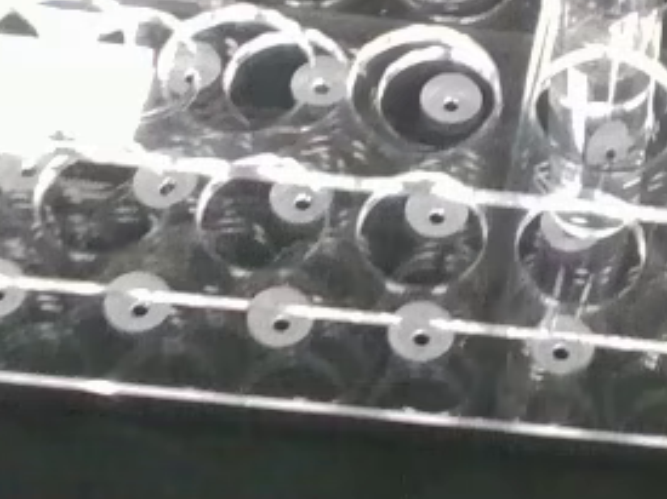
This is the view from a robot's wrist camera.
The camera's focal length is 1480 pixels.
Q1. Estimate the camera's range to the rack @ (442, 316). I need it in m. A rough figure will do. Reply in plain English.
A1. The rack @ (442, 316) appears at a camera distance of 0.22 m.

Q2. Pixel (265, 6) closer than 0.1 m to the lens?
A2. no

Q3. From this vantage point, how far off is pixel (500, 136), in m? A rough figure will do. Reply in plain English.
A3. The z-distance from the camera to pixel (500, 136) is 0.21 m.

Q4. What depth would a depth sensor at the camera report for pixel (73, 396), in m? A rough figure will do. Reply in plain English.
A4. The distance from the camera to pixel (73, 396) comes out to 0.25 m.

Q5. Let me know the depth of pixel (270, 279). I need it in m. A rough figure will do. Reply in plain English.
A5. The camera is separated from pixel (270, 279) by 0.22 m.

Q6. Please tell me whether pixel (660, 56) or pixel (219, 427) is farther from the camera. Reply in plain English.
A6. Between pixel (660, 56) and pixel (219, 427), the one lying at greater depth is pixel (219, 427).

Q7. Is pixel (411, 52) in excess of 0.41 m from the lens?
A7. no

